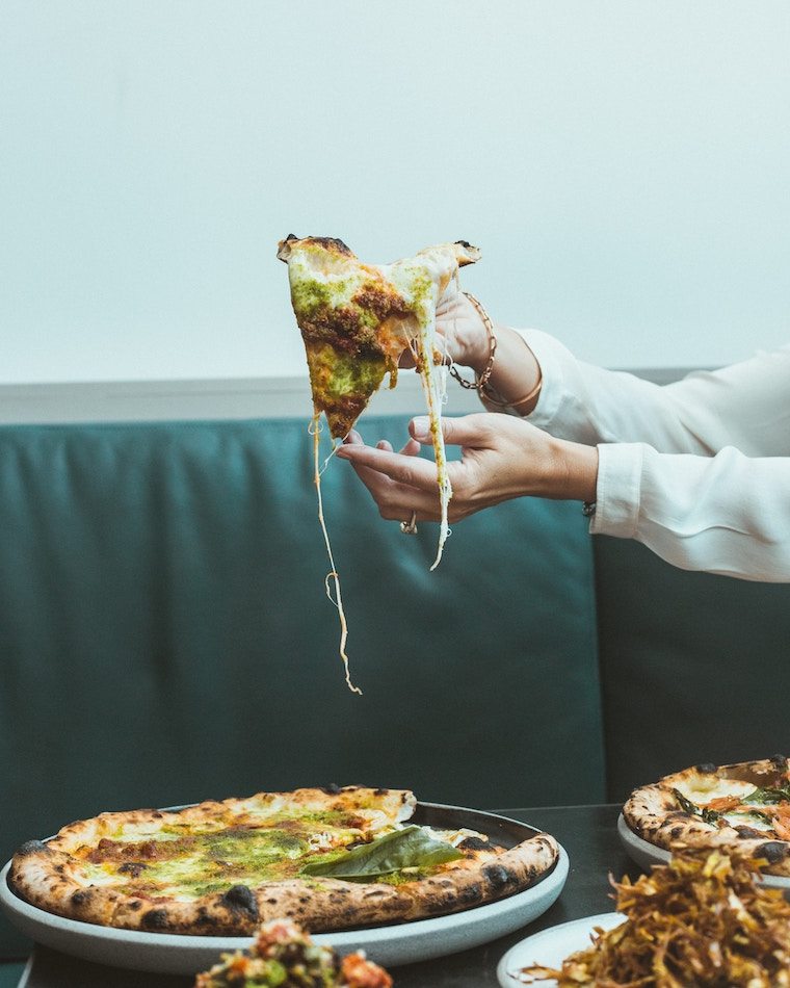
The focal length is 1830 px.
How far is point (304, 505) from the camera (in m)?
1.53
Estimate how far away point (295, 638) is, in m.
1.49
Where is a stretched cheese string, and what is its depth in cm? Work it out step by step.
Location: (333, 572)
Edges: (314, 414), (351, 691)
Size in pixels = √((351 − 314)² + (691 − 414)²) = 279 px
Actual size ≈ 17.9 cm
Depth = focal length × actual size ÷ size in pixels = 1830 × 17.9 ÷ 279 = 117.4 cm
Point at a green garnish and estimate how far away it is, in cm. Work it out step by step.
Location: (387, 856)
Edges: (301, 873), (451, 846)
Size in pixels = √((451 − 301)² + (873 − 846)²) = 152 px
Actual size ≈ 8.3 cm
Depth = focal length × actual size ÷ size in pixels = 1830 × 8.3 ÷ 152 = 99.9 cm
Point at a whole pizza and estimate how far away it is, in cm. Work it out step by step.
Location: (270, 864)
Edges: (8, 877), (557, 852)
Size in pixels = √((557 − 8)² + (877 − 852)²) = 550 px
Actual size ≈ 30.1 cm
Depth = focal length × actual size ÷ size in pixels = 1830 × 30.1 ÷ 550 = 100.2 cm
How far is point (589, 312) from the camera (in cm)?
176.8
